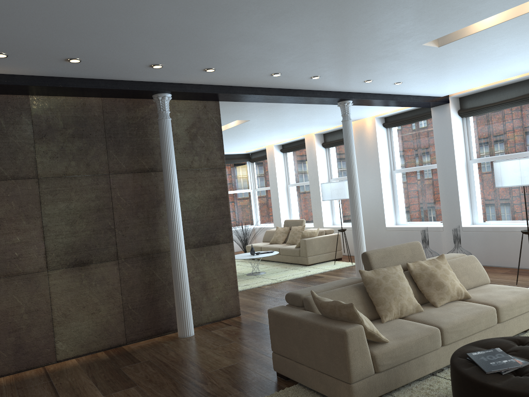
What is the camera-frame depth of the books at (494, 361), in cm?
290.5
